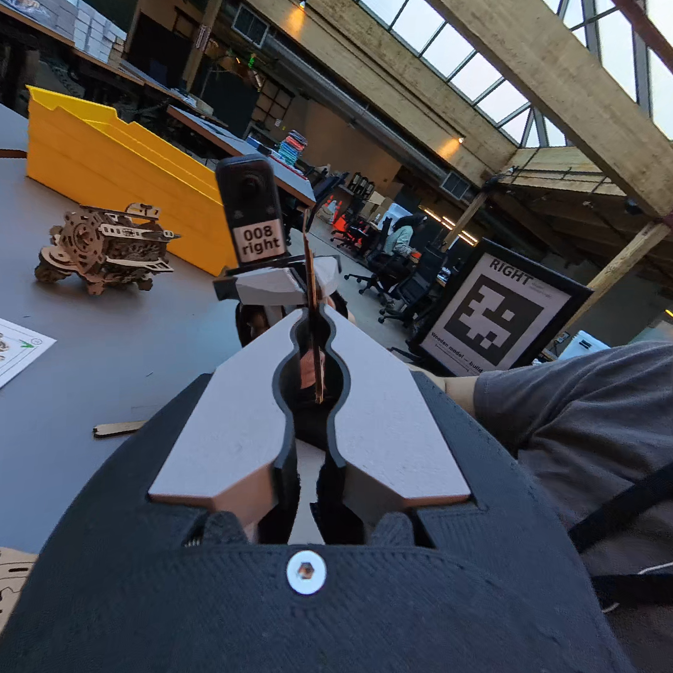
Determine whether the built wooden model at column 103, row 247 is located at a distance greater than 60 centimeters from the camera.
No
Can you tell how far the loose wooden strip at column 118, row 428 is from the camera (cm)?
21.6 centimeters from the camera.
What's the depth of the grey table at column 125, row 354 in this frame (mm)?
The grey table at column 125, row 354 sits about 273 millimeters away.
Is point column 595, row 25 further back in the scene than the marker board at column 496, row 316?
Yes
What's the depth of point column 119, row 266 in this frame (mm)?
Somewhere near 309 millimeters.
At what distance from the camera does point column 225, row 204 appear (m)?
Depth: 0.260 meters.
